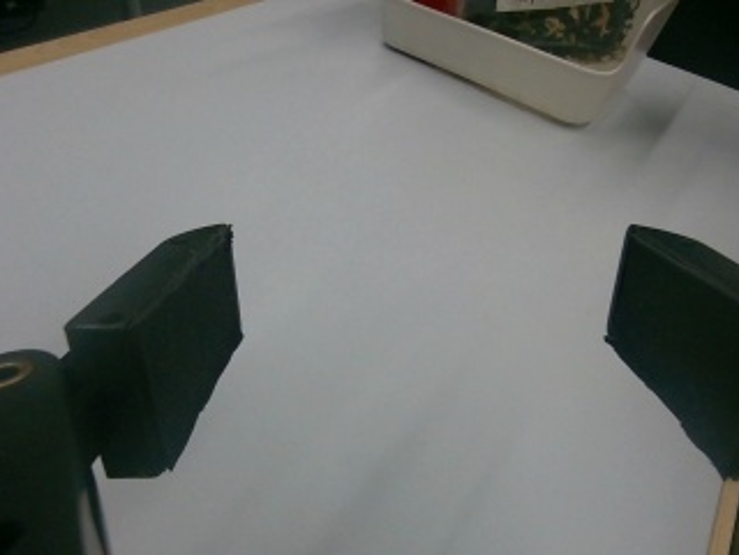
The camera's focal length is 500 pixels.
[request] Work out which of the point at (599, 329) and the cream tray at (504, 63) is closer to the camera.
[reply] The point at (599, 329).
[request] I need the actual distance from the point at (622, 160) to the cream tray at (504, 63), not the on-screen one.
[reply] 12.2 cm.
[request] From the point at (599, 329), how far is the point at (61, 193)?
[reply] 31.3 cm.
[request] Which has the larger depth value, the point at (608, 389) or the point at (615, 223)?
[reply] The point at (615, 223).
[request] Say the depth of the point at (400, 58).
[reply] 45.9 cm.
